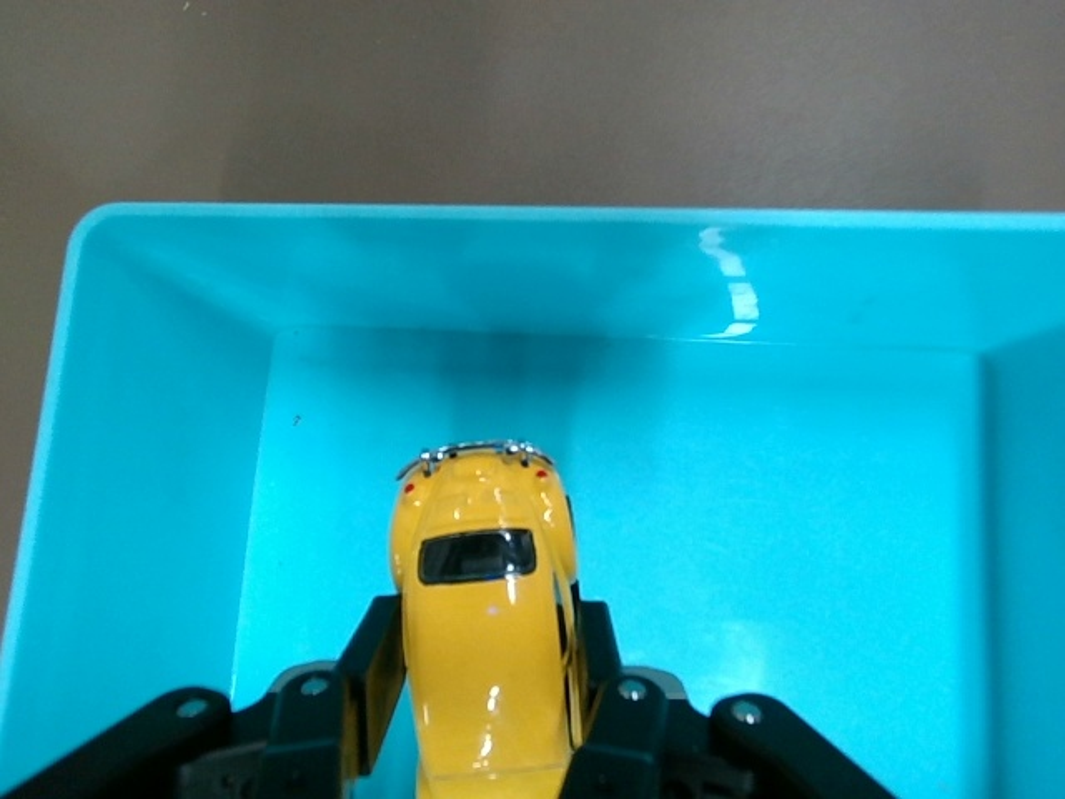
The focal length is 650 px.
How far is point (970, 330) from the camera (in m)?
0.233
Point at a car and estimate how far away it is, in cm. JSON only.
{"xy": [483, 541], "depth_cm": 14.1}
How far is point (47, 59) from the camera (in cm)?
32.6
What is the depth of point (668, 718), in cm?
11.6
